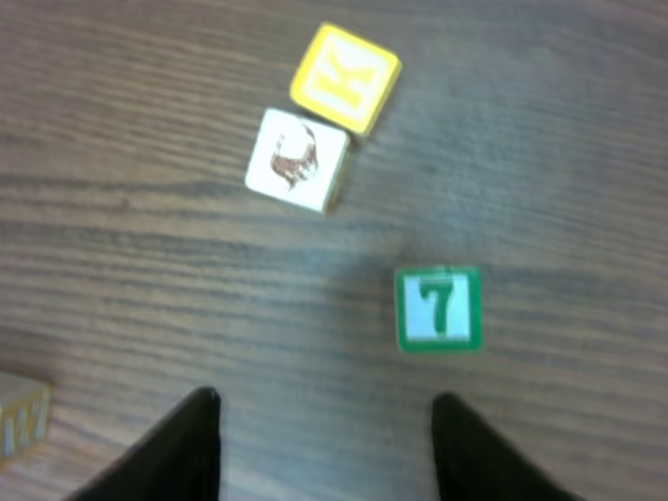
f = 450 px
Input: Give your best guess for how wide the pale wooden cube seen at (295, 169) is. I need it in mm.
Output: 32
Input: I want to know how far the pale wooden cube seen at (295, 169) is from the camera. I need it in mm.
Output: 160
